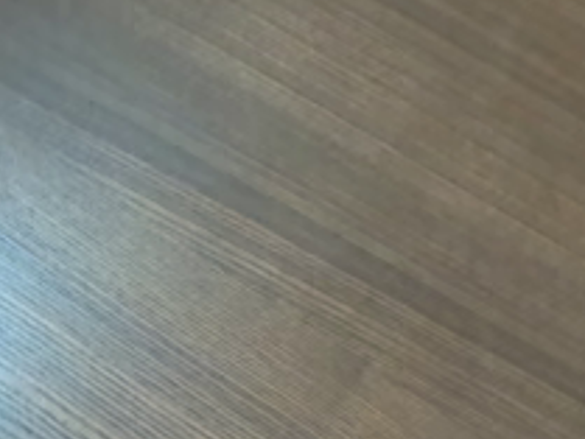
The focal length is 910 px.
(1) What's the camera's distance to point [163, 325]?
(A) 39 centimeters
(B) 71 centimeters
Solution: A
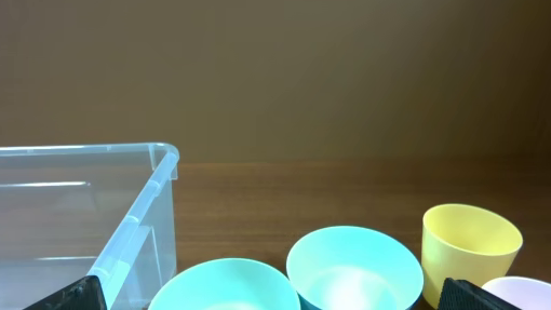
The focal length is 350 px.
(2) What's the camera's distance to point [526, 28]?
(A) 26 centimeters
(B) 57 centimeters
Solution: B
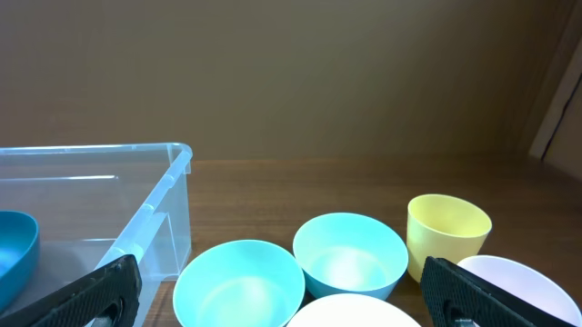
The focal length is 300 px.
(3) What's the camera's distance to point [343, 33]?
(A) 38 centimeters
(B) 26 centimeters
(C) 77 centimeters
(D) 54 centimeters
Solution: D
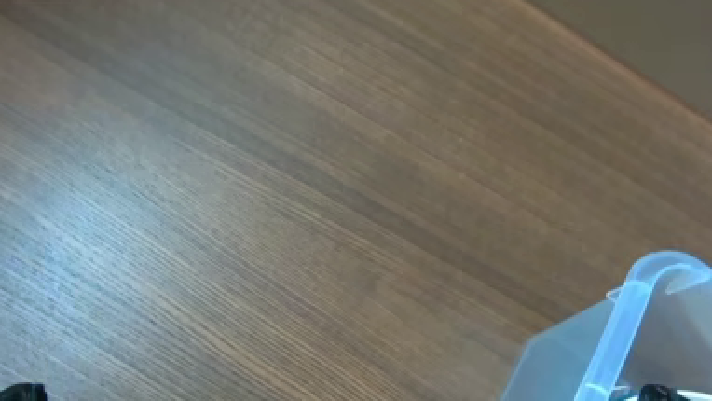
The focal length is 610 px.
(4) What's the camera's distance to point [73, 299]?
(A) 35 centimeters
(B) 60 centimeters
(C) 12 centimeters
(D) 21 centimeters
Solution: A
